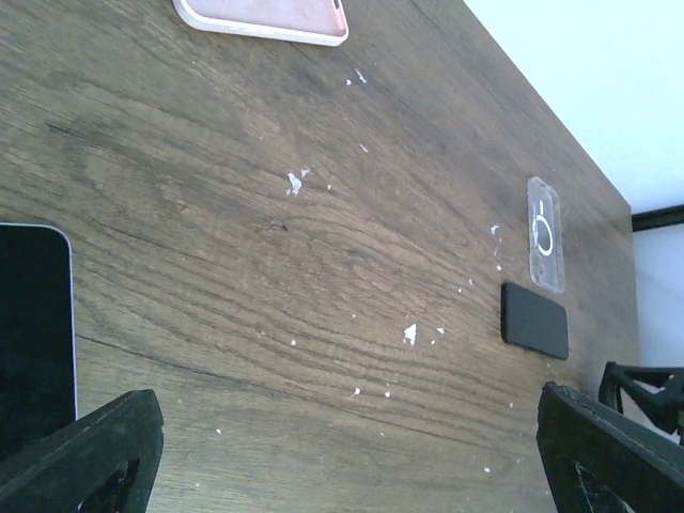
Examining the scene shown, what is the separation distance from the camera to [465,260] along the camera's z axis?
44.1cm

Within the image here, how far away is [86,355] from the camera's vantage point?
209 mm

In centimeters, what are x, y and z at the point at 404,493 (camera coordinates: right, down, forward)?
(4.7, 18.6, 33.3)

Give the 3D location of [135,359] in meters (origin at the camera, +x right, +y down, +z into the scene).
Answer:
(-0.113, 0.053, 0.223)

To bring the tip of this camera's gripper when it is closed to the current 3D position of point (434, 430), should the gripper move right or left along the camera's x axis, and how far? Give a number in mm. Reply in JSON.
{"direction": "right", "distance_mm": 77}

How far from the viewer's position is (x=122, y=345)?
221 mm

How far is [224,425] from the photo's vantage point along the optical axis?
249mm

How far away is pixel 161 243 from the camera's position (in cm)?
24.2

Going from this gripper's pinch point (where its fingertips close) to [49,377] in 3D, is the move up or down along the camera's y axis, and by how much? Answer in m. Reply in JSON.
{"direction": "down", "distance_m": 0.020}

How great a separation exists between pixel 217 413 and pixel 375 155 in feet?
0.81

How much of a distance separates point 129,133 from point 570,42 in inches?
22.92

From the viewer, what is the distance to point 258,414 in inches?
10.40

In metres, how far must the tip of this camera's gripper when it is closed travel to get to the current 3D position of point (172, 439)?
0.18

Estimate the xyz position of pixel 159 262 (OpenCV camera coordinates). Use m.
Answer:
(-0.107, 0.001, 0.240)

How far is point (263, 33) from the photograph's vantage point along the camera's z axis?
0.31 meters

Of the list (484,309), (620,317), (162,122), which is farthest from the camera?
(620,317)

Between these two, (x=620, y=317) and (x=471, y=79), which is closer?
(x=471, y=79)

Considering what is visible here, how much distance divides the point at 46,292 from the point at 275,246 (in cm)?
13.5

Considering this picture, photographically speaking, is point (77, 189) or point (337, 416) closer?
point (77, 189)

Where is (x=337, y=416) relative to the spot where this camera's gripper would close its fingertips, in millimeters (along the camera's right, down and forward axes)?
(-7, 78, 208)

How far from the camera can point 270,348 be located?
277mm

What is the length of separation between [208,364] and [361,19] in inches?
13.37

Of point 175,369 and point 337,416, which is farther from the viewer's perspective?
point 337,416

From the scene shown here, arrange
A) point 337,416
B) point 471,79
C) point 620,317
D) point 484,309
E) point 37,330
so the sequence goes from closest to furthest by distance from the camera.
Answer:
point 37,330 → point 337,416 → point 484,309 → point 471,79 → point 620,317

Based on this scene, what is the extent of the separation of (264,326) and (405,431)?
157 mm

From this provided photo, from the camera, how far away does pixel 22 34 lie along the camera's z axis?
214mm

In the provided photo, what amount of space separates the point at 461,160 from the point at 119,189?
0.35 m
